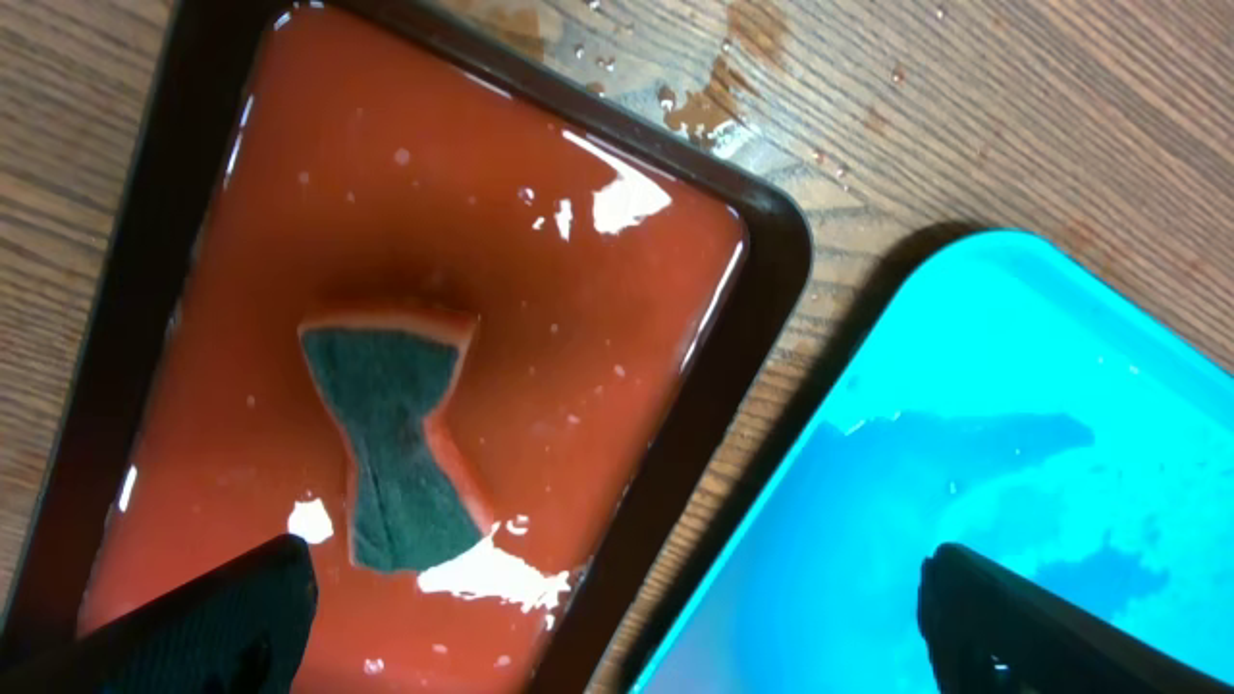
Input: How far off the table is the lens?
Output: Approx. 22.2cm.
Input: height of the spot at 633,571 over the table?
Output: Approx. 2.8cm.
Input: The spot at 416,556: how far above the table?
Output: Approx. 2.8cm.
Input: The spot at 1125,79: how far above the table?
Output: Approx. 0.0cm.
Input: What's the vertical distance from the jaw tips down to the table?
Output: Approx. 14.3cm.
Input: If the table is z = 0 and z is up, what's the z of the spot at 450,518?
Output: Approx. 2.5cm.
